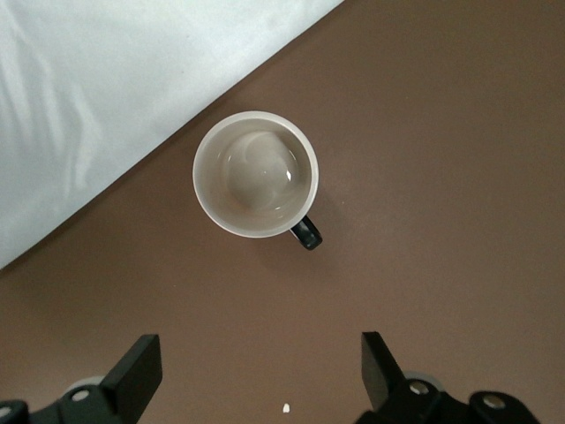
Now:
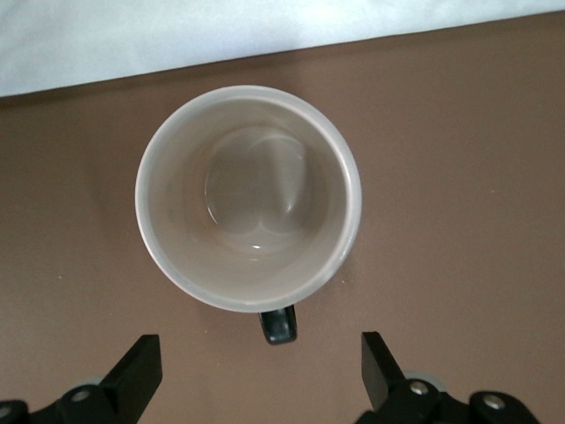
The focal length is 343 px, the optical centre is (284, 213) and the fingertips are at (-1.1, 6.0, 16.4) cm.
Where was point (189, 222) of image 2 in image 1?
[233, 210]
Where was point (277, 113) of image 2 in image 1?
[248, 123]
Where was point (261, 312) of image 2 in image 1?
[291, 228]
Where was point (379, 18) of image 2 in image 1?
[279, 36]
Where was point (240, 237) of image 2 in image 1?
[266, 207]
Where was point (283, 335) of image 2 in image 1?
[313, 240]
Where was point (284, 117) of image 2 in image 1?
[253, 123]
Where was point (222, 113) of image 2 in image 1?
[220, 138]
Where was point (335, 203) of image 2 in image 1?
[306, 157]
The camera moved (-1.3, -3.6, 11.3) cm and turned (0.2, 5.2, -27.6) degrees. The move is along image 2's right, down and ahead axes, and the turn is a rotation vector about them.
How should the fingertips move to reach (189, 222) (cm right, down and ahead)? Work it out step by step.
Match in image 1: (233, 210)
Lens distortion: small
Corrected for the turn = (233, 210) rotated by (-0.2, -5.2, 27.6) degrees = (209, 180)
Disparity in y = 180 - 222 = -42 px
Pixels from centre = 180 - 213 = -33 px
Depth = (focal length * move down - pixels from centre * move ahead) / disparity = (343 * (-3.6) - (-33) * 11.3) / (-42) = (-1234.8 - (-372.9)) / (-42) = -861.9 / (-42) = 20.5 cm
Right of the camera = (x - centre x) * depth / focal length = (189 - 284) * 20.5 / 343 = -5.7 cm
Down from the camera = (y - centre y) * depth / focal length = (222 - 213) * 20.5 / 343 = 0.5 cm
Offset = (right, down, depth) - fingertips = (-5.7, 0.5, 20.5) - (-1.1, 6.0, 16.4) = (-4.6, -5.5, 4.1) cm
Between the fingers? no
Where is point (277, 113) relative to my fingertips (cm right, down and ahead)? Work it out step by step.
Match in image 1: (248, 123)
Lens distortion: small
Corrected for the turn = (248, 123) rotated by (-0.2, -5.2, 27.6) degrees = (264, 110)
Disparity in x = 264 - 277 = -13 px
Pixels from centre = 264 - 284 = -20 px
Depth = (focal length * move right - pixels from centre * move ahead) / disparity = (343 * (-1.3) - (-20) * 11.3) / (-13) = (-445.9 - (-226)) / (-13) = -219.9 / (-13) = 16.9 cm
Right of the camera = (x - centre x) * depth / focal length = (277 - 284) * 16.9 / 343 = -0.3 cm
Down from the camera = (y - centre y) * depth / focal length = (113 - 213) * 16.9 / 343 = -4.9 cm
Offset = (right, down, depth) - fingertips = (-0.3, -4.9, 16.9) - (-1.1, 6.0, 16.4) = (0.8, -10.9, 0.5) cm
Between the fingers? no
